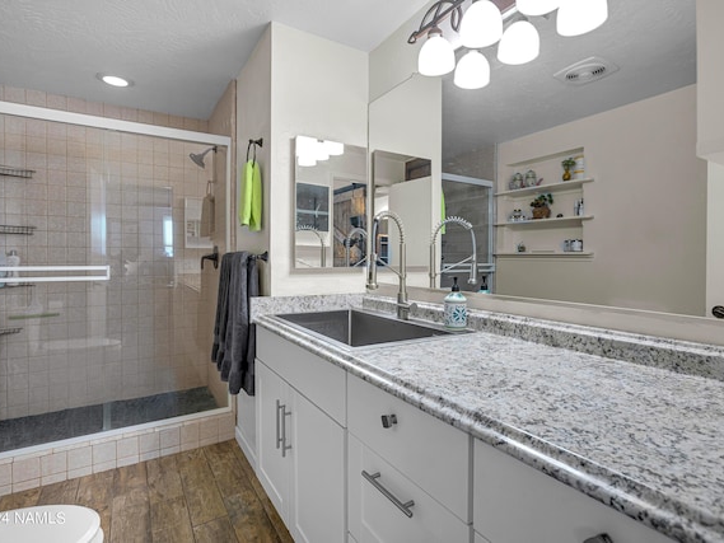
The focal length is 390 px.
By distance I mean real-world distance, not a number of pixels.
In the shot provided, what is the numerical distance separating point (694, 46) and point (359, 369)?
1154mm

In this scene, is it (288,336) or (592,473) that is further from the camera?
(288,336)

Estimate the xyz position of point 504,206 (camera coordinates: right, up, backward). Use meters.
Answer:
(0.53, 0.24, -1.45)

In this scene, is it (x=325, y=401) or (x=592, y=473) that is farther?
(x=325, y=401)

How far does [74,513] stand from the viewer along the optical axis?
1.10 metres

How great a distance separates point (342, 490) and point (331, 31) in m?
2.05

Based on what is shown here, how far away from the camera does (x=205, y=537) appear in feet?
5.29

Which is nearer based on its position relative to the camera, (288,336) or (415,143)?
(288,336)

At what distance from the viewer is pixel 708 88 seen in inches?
32.8

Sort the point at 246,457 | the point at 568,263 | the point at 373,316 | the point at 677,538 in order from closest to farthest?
1. the point at 677,538
2. the point at 568,263
3. the point at 373,316
4. the point at 246,457

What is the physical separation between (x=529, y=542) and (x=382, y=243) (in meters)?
1.64

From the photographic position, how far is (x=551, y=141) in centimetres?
128

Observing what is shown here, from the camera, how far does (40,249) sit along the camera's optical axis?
232cm

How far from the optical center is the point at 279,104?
6.40ft

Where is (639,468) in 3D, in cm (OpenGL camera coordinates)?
(35, -25, -49)

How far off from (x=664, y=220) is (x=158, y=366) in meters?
2.93

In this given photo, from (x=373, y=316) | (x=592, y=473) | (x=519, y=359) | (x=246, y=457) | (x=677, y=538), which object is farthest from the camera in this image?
(x=246, y=457)

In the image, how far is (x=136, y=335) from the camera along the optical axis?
8.89ft

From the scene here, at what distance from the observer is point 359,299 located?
2.18 meters

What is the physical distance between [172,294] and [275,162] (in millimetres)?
1412

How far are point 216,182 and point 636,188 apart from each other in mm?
2433

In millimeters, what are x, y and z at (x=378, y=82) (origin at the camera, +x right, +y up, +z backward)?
(91, 1033, -2129)

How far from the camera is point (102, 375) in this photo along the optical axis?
8.52ft
